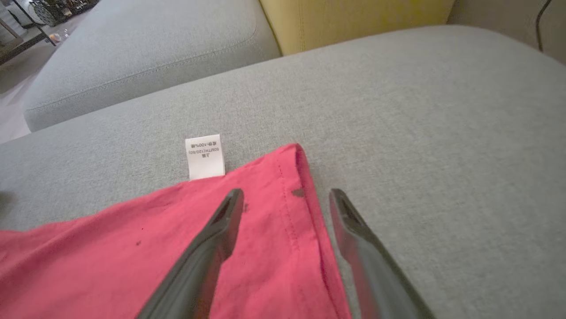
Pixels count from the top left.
Going straight from the surface at (272, 195) to the surface at (225, 126) covers 10 cm.
Looking through the camera, the surface at (225, 126) is about 21 cm away.
The surface at (385, 139) is at a depth of 17 cm.
In the depth comparison of the surface at (226, 214) and the surface at (264, 209), the closer one is the surface at (226, 214).
Measured from the camera, the closer of the surface at (141, 202) and the surface at (170, 145) is the surface at (141, 202).
The surface at (272, 195) is at a depth of 14 cm.
